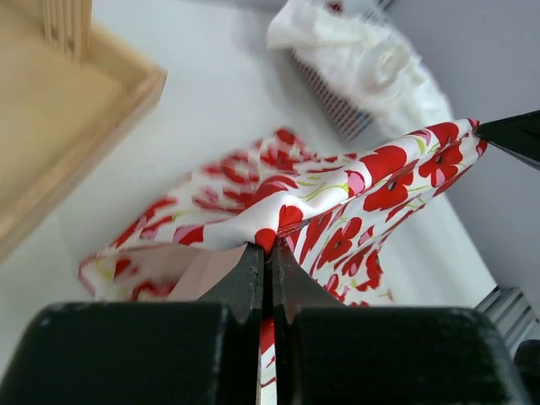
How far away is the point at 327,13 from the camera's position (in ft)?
1.871

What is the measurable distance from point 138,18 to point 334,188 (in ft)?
1.593

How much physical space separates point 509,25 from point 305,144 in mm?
480

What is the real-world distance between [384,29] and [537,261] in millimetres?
573

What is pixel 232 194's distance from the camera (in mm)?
423

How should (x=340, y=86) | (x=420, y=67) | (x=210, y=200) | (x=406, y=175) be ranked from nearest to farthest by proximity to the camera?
(x=406, y=175)
(x=210, y=200)
(x=340, y=86)
(x=420, y=67)

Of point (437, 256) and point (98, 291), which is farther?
point (437, 256)

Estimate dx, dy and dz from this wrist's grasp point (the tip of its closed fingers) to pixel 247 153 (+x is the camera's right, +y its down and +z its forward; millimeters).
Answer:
(-28, -94, 336)

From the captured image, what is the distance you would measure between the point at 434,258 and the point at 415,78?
0.338 meters

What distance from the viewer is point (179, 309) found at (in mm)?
34

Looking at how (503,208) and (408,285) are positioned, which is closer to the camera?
(408,285)

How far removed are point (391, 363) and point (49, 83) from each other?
18.42 inches

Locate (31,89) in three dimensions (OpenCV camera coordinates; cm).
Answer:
(-26.6, -13.0, 37.1)

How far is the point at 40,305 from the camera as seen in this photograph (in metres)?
0.299

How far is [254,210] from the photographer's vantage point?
145 mm

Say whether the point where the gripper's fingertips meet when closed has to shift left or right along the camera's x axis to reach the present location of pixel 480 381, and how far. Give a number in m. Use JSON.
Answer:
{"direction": "right", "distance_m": 0.021}

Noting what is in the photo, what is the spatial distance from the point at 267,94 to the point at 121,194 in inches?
12.28

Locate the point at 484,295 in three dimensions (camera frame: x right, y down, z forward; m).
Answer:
(0.431, 0.181, 0.642)

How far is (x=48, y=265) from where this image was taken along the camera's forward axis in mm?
314

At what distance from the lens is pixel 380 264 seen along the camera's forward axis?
0.531 metres

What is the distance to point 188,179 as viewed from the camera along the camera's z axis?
1.381ft

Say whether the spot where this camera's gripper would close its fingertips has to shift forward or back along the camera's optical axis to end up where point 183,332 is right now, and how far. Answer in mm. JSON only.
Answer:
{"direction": "back", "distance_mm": 117}

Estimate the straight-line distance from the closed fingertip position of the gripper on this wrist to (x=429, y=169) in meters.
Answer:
0.228

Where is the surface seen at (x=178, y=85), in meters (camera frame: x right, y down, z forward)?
(-0.132, -0.175, 0.483)

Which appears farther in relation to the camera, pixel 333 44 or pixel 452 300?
pixel 452 300

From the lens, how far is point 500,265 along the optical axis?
72.7cm

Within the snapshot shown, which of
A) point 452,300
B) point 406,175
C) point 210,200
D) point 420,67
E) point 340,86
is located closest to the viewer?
point 406,175
